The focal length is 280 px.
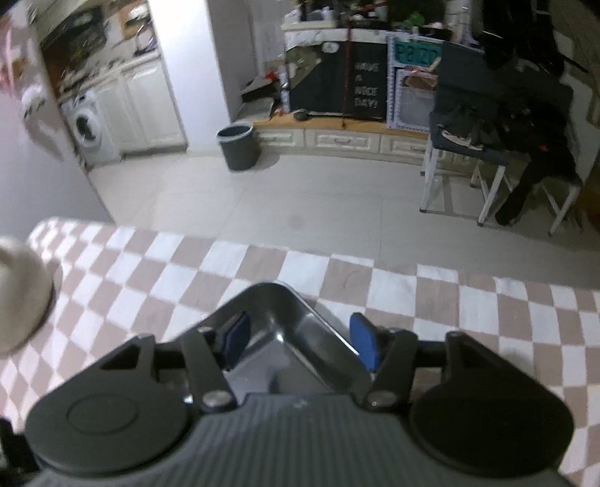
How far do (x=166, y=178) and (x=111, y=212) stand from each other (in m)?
0.48

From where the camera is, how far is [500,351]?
17.6 centimetres

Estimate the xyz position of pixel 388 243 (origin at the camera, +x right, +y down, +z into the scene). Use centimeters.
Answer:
(40.2, -5.5, 124.3)

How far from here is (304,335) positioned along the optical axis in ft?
0.64

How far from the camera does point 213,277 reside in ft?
0.83

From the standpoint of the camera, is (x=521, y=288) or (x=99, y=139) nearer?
(x=521, y=288)

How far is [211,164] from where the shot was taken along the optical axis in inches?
71.49

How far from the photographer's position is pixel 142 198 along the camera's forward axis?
166.1 cm

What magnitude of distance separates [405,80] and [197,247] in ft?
4.82

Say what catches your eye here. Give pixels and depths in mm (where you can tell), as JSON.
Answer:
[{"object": "pale rounded jar", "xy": [18, 295]}, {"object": "checked cloth", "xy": [337, 277], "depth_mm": 236}, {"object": "tray", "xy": [277, 337], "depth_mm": 207}]

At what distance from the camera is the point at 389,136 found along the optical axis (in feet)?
4.91

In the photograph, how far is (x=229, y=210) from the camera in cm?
147.4

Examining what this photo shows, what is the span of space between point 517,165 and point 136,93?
2.54 meters

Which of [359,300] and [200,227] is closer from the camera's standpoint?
[359,300]

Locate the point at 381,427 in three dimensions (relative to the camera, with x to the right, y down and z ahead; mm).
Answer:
(16, 34, 46)

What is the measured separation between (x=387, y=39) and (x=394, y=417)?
162.3cm

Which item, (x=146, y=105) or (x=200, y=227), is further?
(x=146, y=105)

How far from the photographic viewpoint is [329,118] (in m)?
1.58
